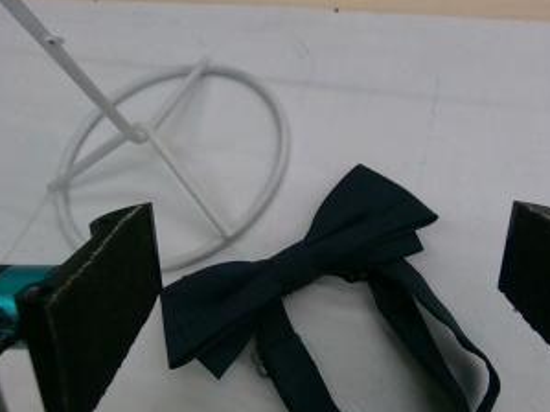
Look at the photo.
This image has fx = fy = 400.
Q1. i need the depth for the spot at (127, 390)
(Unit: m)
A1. About 0.173 m.

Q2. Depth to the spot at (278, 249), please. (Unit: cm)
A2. About 19.0 cm.

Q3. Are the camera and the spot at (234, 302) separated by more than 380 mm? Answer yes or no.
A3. No.

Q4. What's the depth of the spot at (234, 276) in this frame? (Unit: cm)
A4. About 16.9 cm.

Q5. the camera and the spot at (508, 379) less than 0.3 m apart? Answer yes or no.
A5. Yes.

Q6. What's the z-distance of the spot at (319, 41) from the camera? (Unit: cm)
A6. About 25.1 cm.

